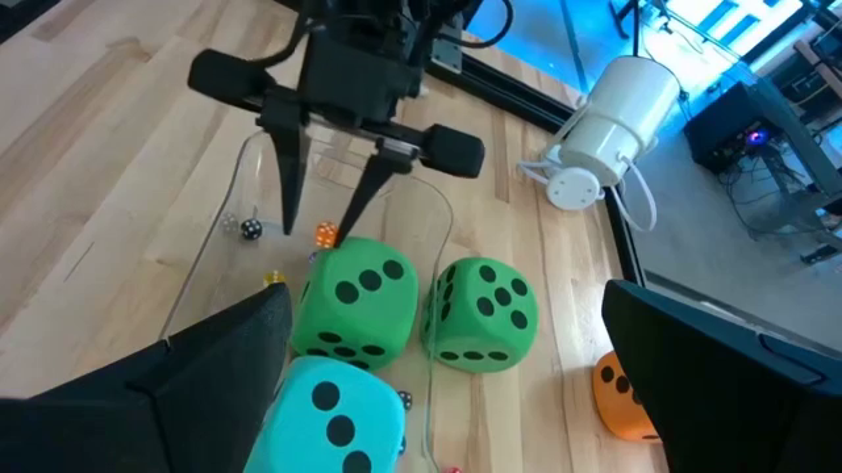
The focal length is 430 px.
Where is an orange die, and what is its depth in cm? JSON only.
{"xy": [325, 230], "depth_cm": 32.2}
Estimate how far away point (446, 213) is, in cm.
50.6
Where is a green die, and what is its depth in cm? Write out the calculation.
Location: (351, 329)
Edges: (304, 288), (413, 315)
Apparent size = sqrt((413 - 304)^2 + (315 - 288)^2) = 112 px
Real size: about 7.9 cm
Depth = focal length * real size / apparent size = 430 * 7.9 / 112 = 30.3 cm
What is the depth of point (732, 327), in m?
0.077
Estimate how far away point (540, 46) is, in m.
3.196
